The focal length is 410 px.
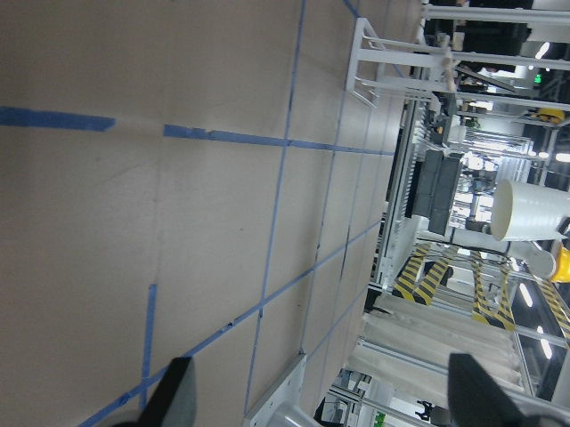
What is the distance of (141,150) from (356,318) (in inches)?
48.68

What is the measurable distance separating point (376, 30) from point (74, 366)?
0.740 meters

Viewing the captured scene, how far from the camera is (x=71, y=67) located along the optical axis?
24.6 centimetres

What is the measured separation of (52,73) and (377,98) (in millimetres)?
778

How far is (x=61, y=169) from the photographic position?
0.257m

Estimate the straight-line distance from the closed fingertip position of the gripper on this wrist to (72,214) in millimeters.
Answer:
200

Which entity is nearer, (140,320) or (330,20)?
(140,320)

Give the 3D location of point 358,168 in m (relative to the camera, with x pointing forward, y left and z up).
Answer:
(0.930, -0.157, 0.100)

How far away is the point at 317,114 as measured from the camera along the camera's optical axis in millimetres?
620

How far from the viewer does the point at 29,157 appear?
0.236m

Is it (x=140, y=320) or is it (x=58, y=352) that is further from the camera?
(x=140, y=320)

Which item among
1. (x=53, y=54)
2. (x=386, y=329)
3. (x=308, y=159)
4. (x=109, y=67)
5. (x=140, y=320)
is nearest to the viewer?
(x=53, y=54)

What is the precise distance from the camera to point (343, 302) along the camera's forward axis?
1.159 m

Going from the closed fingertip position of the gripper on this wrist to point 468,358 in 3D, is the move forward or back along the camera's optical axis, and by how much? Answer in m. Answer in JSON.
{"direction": "back", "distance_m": 0.024}

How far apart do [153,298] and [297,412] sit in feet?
1.751

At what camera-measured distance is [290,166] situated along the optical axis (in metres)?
0.580

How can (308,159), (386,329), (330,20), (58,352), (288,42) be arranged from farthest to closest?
(386,329), (308,159), (330,20), (288,42), (58,352)

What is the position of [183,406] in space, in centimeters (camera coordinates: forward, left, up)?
(12.9, 3.3, -6.0)

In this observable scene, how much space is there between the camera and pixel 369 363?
1.543 metres

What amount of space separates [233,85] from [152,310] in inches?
8.94

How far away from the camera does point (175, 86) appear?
329 mm

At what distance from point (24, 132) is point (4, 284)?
0.090 metres

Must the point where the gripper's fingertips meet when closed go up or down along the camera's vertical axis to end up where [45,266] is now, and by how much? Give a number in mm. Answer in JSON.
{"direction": "up", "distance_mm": 24}

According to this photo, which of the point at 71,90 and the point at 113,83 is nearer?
the point at 71,90

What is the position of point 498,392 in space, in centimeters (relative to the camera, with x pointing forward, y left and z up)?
(11.7, -5.9, -5.1)

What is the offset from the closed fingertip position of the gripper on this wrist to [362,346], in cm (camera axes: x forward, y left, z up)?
(141.5, -26.8, -45.4)

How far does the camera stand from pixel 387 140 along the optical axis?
1137 millimetres
